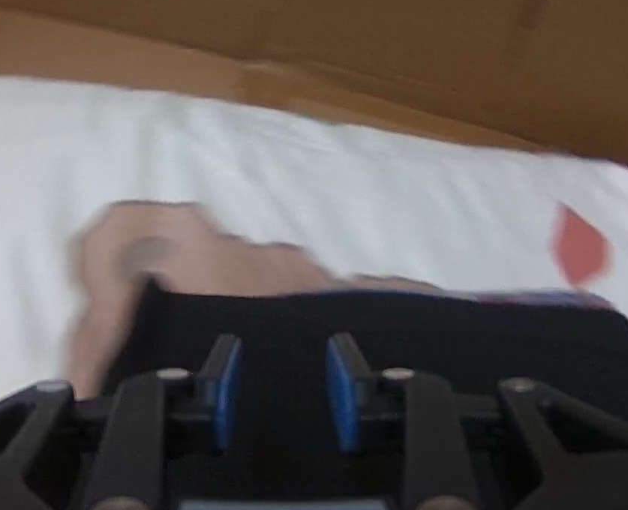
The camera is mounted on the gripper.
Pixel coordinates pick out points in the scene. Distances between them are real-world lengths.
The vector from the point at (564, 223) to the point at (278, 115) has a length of 8.9 inches.
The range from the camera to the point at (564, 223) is 15.2 inches.
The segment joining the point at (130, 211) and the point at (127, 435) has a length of 8.5 inches.
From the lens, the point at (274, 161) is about 13.2 inches away.
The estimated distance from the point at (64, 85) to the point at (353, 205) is 8.1 inches.
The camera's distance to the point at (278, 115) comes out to 14.7 inches.
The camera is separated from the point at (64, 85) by 12.8 inches.
